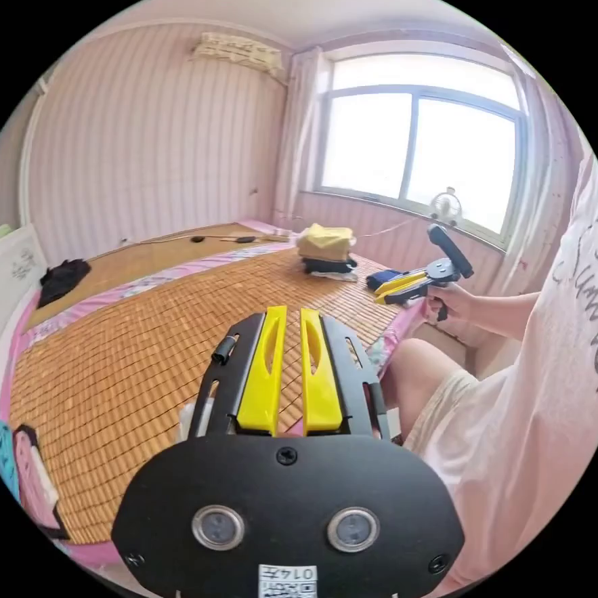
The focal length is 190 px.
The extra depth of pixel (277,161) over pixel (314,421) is one hundred seventy-five centimetres.
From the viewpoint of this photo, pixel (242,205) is one hundred eighty-three centimetres away.
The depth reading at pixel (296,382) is thirty-nine centimetres.
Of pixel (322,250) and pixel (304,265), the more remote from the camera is pixel (304,265).
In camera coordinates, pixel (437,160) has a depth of one hundred seven centimetres.
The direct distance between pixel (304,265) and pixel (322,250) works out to sixteen centimetres.
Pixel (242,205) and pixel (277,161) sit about sixty-five centimetres from each other.
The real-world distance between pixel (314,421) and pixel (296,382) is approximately thirty-six centimetres.
